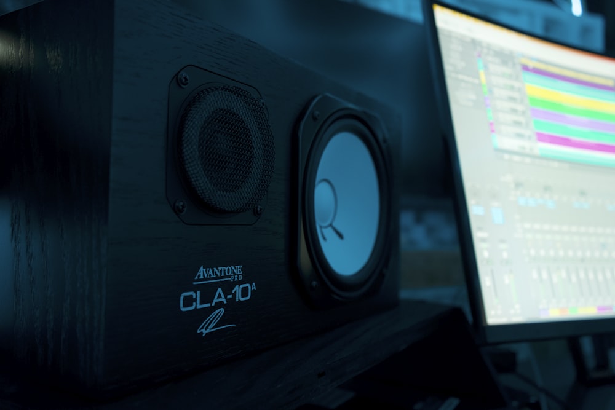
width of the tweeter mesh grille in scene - 94 mm
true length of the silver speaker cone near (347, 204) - 141 mm
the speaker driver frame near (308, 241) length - 184 mm
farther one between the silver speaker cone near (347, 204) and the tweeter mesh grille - the silver speaker cone
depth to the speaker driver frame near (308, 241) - 582 mm
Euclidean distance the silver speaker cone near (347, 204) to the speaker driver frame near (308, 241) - 100 mm
